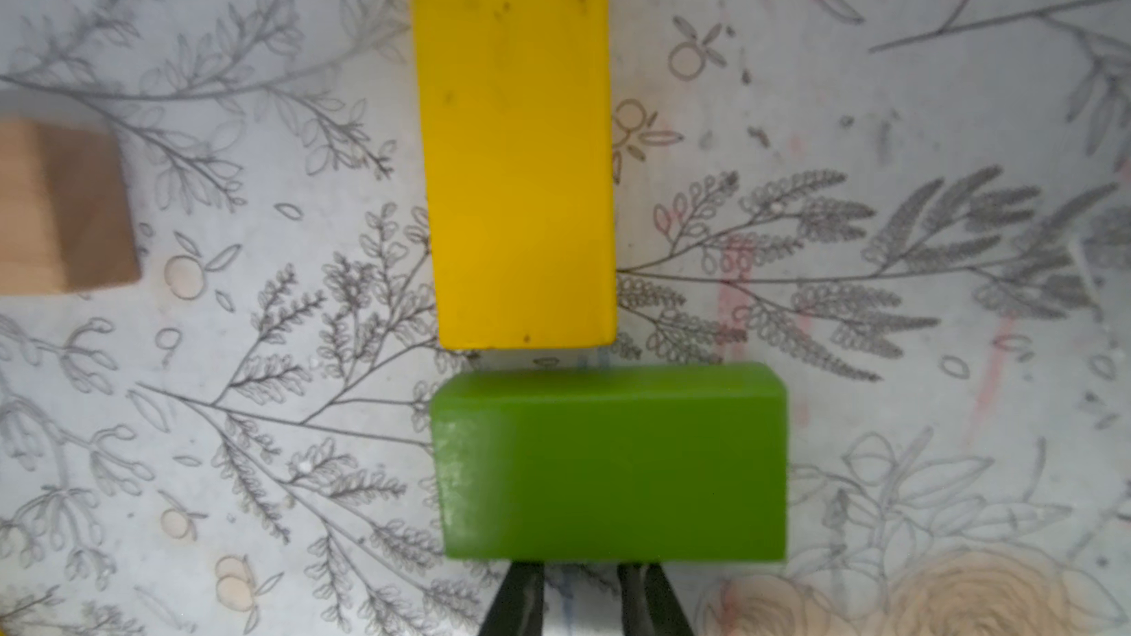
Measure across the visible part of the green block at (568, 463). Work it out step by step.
True span ≈ 5.8 cm
Endpoints: (436, 465), (786, 461)
Apparent span = sqrt((786 - 436)^2 + (465 - 461)^2) = 350 px
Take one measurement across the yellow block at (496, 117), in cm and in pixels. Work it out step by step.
True span ≈ 2.9 cm
Endpoints: (421, 119), (609, 115)
Apparent span = sqrt((609 - 421)^2 + (119 - 115)^2) = 188 px
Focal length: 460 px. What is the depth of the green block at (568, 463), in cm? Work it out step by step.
Distance from the camera = focal length * true span / apparent span = 460 * 5.8 / 350 = 7.6 cm
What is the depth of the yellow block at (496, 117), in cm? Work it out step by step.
Distance from the camera = focal length * true span / apparent span = 460 * 2.9 / 188 = 7.1 cm
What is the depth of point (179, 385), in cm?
10.0
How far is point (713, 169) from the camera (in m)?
0.083
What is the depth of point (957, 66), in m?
0.077
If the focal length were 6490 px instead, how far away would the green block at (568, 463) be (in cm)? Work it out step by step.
Distance from the camera = focal length * true span / apparent span = 6490 * 5.8 / 350 = 107.5 cm
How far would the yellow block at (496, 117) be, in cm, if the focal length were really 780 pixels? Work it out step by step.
Distance from the camera = focal length * true span / apparent span = 780 * 2.9 / 188 = 12.0 cm
